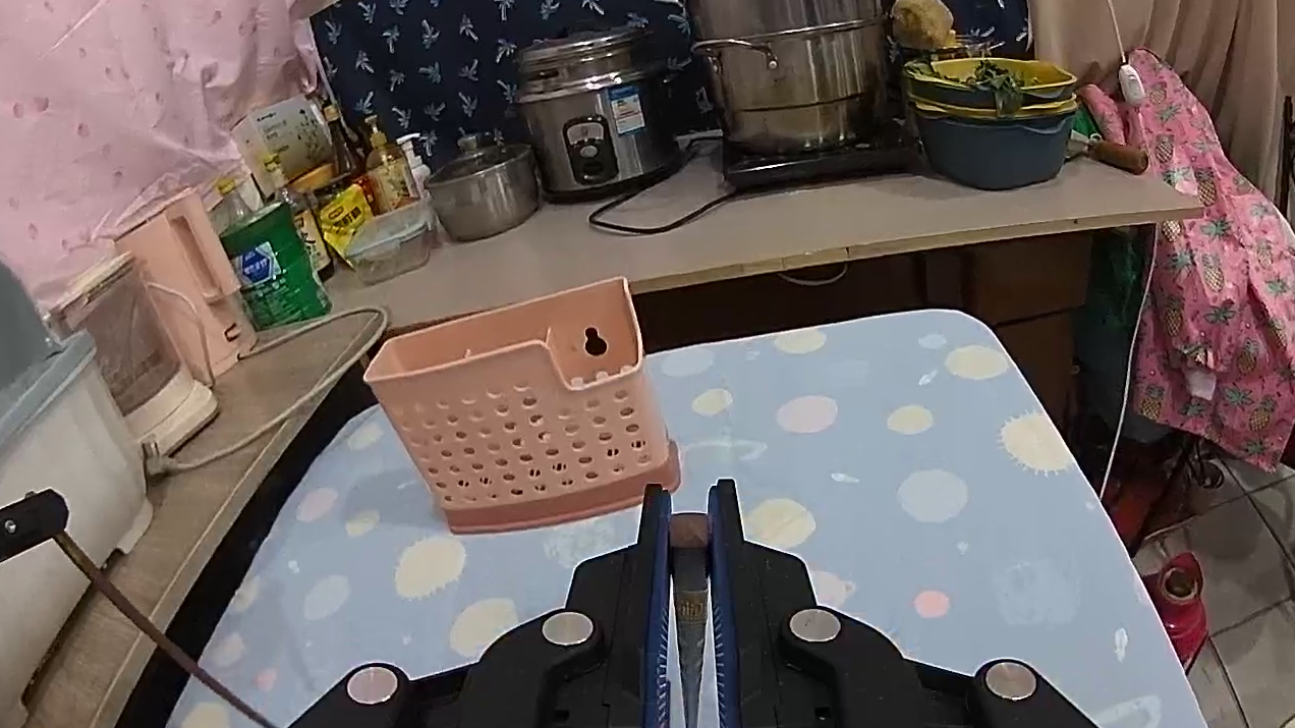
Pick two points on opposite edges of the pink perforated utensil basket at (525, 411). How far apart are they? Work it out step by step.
True size ≈ 16.0 cm
Opposite edges: (491, 311), (551, 524)
Size in the image = √((551 − 491)² + (524 − 311)²) = 221 px
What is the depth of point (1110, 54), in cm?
87.3
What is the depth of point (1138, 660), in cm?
24.0
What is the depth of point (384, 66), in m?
1.136
